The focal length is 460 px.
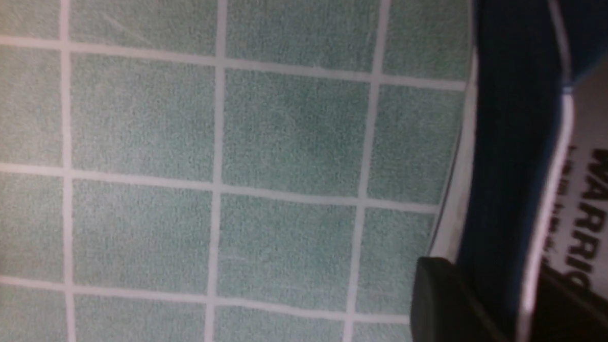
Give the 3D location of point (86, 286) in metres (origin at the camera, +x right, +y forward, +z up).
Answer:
(-0.074, 0.156, -0.039)

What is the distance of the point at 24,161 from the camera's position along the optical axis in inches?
5.83

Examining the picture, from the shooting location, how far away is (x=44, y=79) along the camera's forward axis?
0.143 metres

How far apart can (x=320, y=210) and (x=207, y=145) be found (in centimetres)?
4.2

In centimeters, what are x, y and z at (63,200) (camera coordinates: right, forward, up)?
(-7.9, 15.0, -1.0)

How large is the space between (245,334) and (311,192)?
5.6 centimetres

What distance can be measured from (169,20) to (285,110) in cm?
4.4

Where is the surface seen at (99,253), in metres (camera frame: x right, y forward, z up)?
(-0.069, 0.154, -0.028)

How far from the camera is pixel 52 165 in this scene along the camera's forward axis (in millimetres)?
148

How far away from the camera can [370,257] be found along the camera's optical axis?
15.4 cm

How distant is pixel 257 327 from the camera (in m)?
0.159

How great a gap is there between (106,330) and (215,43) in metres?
0.105

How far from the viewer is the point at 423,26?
141 mm

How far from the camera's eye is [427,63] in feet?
0.468

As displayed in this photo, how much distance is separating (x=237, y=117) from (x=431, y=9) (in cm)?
6.7

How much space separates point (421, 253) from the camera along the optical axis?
154 mm

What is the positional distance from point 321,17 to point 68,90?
0.082m

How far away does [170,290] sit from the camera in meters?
0.156
